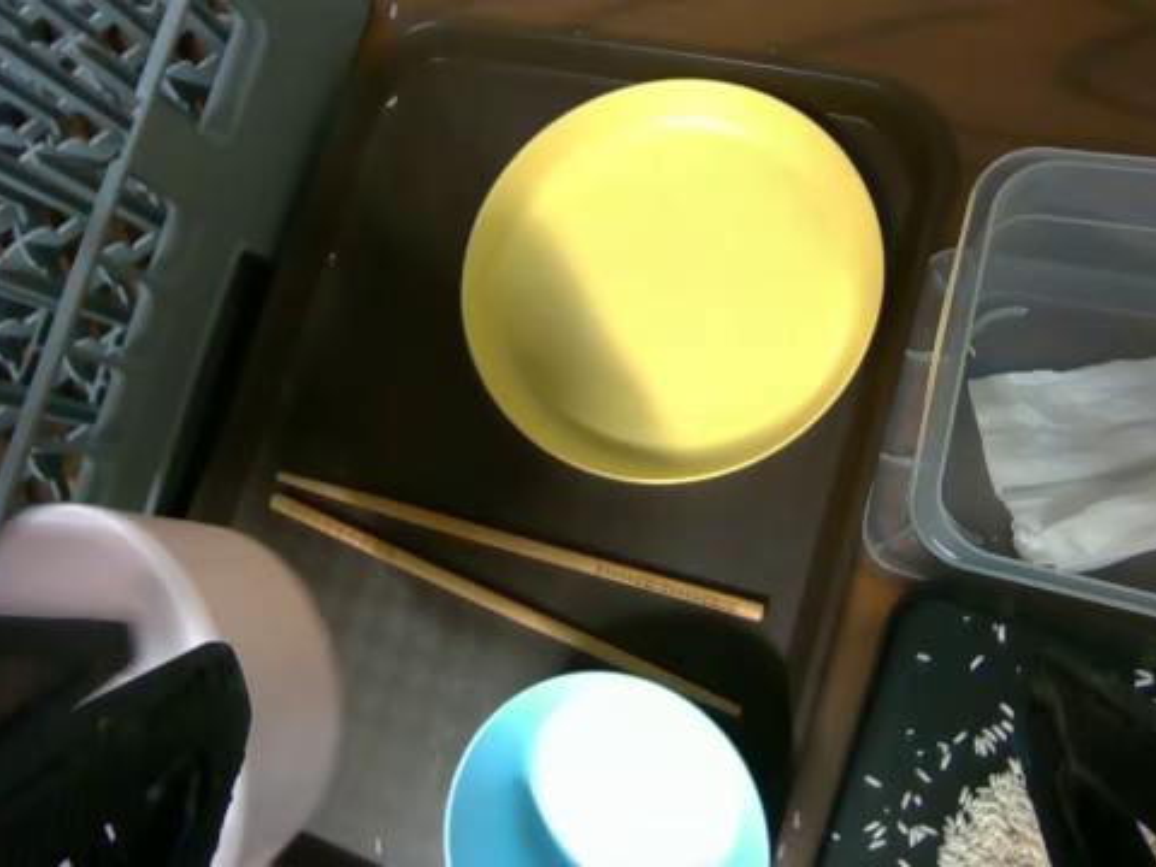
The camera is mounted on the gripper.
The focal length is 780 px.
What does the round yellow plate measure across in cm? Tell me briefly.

18.8 cm or so.

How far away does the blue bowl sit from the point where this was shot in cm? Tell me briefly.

31.1 cm.

